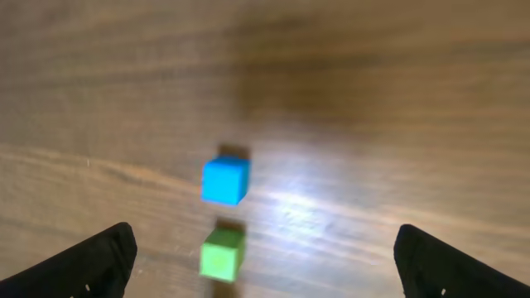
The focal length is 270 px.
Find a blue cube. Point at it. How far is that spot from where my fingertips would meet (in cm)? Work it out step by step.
Where the fingertips would meet: at (264, 235), depth ≈ 9.9 cm
Blue cube: at (224, 180), depth ≈ 18.5 cm
Forward = object depth - fingertip depth = 18.5 - 9.9 = 8.6 cm
Right of the fingertips ≈ -2.7 cm
Down from the fingertips ≈ -1.1 cm
Distance = √(forward² + right² + down²) = √(8.6² + (-2.7)² + (-1.1)²) = 9.1 cm
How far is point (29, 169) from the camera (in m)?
0.249
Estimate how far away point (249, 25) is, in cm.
19.1
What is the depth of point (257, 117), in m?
0.201
